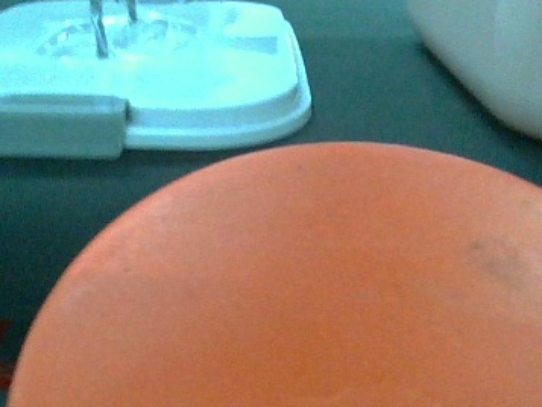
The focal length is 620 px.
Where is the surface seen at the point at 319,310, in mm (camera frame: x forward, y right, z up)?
(67, 5, -12)

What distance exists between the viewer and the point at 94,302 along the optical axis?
0.226ft

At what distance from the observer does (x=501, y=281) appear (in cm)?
7.1

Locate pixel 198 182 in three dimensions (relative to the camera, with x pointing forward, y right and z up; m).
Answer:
(0.084, -0.010, 0.003)

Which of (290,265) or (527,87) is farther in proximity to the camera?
(527,87)

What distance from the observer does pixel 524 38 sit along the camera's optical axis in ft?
0.870

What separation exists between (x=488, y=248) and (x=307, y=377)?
0.029 m

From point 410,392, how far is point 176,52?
0.351 meters

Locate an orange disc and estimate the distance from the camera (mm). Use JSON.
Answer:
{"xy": [359, 403], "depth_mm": 59}

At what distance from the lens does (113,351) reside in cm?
6.4

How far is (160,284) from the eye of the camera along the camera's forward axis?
70 mm

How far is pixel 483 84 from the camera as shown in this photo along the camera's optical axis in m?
0.298

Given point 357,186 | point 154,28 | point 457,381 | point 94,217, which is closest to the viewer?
point 457,381

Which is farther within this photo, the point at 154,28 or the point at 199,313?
the point at 154,28

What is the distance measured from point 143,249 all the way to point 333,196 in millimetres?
26

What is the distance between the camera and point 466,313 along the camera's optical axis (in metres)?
0.067

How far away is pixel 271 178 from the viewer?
0.085 metres

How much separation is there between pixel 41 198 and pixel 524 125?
0.214 metres
